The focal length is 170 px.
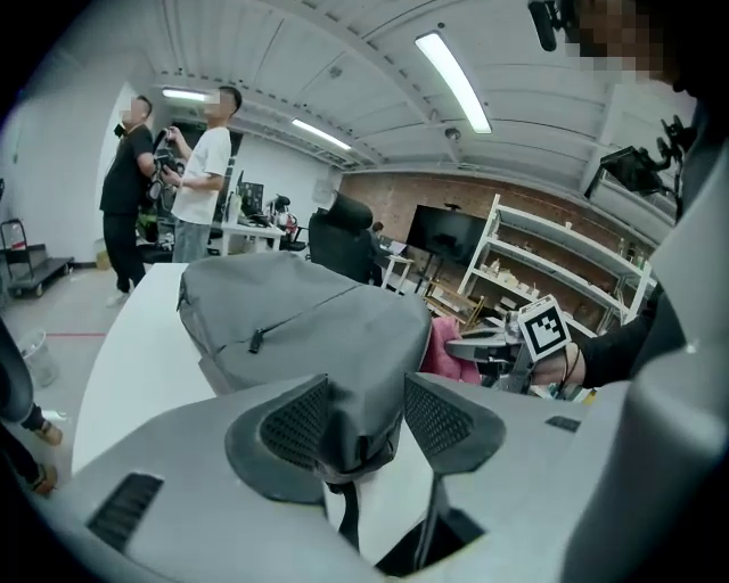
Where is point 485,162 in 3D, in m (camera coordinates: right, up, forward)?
(2.074, 2.256, 2.196)

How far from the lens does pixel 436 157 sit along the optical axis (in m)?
2.786

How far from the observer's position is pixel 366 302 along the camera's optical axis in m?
0.269

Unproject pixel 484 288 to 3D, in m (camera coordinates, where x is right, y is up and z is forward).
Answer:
(1.841, 0.055, 2.365)

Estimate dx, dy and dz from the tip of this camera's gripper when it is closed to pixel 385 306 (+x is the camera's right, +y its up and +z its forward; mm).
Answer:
(22, 31, 151)

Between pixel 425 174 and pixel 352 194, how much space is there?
7.537ft

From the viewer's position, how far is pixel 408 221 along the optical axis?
3380mm

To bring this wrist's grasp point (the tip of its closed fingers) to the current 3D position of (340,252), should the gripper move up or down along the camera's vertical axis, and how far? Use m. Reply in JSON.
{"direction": "up", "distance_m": 0.272}

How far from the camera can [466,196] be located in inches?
99.59

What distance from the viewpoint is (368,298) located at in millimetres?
278

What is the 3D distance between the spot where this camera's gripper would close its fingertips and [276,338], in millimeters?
120

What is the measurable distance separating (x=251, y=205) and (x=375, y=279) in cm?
243.4

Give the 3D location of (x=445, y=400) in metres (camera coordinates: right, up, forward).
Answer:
(0.037, -0.049, 0.067)

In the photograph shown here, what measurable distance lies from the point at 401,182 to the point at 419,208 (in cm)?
128.5

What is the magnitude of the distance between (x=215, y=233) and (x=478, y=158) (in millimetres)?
4579

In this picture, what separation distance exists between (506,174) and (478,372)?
3309 mm

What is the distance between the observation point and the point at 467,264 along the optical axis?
2.269 meters

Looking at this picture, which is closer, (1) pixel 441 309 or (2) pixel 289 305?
(2) pixel 289 305

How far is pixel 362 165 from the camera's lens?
4.240 metres

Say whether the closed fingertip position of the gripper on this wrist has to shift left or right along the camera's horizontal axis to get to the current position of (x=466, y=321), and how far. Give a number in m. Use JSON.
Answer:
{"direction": "right", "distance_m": 1.179}

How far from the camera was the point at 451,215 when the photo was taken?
2361 mm

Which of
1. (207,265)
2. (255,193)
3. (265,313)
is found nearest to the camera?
(265,313)

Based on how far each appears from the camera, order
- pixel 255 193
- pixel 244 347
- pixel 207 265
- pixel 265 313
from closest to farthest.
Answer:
pixel 244 347 < pixel 265 313 < pixel 207 265 < pixel 255 193

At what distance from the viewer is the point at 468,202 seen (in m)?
2.509

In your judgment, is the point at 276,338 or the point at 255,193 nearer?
the point at 276,338

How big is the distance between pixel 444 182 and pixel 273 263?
11.809 feet

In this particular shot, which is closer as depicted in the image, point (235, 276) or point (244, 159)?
point (235, 276)
